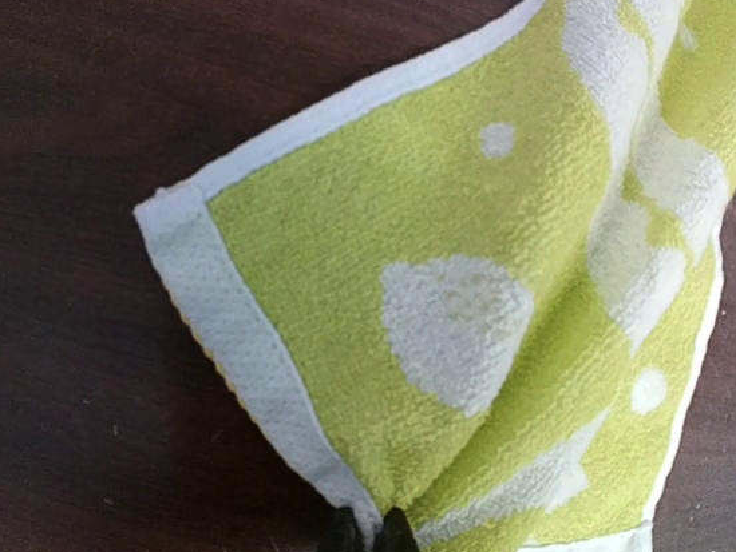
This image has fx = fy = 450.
In camera coordinates, pixel x=279, y=292 has a depth of 9 cm.
The camera is separated from pixel x=42, y=496 by 9 cm.
Taking depth into account, pixel x=47, y=468 and pixel x=279, y=292 are 8 cm apart.
In this image, the depth of pixel x=664, y=132 is roughly 10 cm.
As the crow flies, pixel x=145, y=58 to pixel x=486, y=135 is 8 cm.
The image puts pixel x=47, y=468 at a depth of 9 cm.
Looking through the camera, pixel x=121, y=98 is about 9 cm away.
